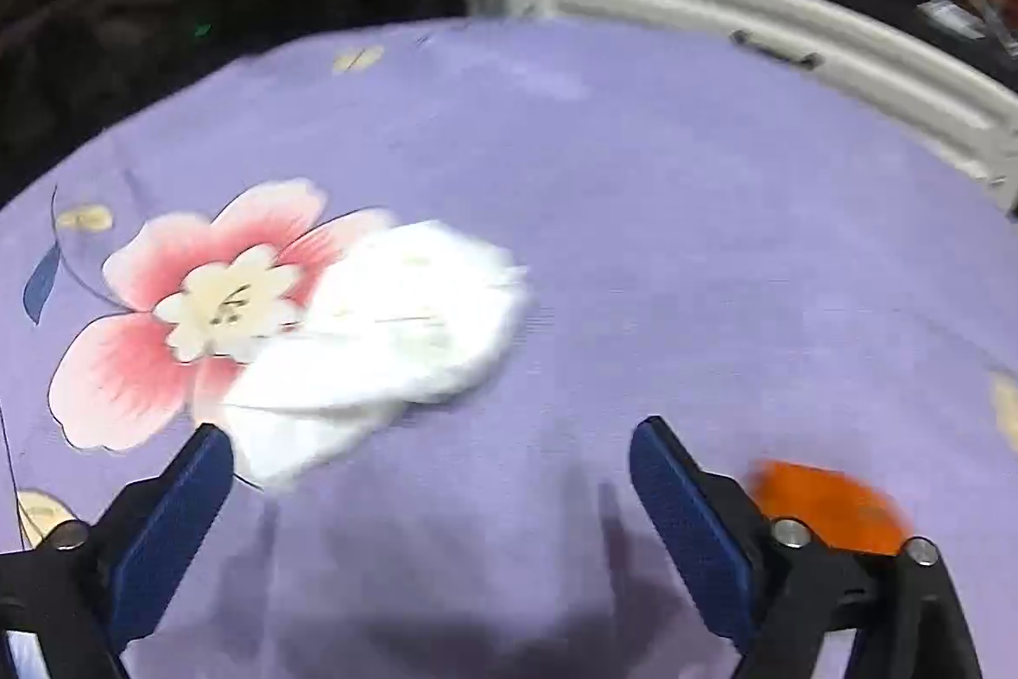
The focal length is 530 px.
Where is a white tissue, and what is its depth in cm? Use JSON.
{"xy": [418, 312], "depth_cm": 16.5}
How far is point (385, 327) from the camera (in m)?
0.159
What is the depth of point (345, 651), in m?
0.106
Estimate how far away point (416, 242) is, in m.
0.189
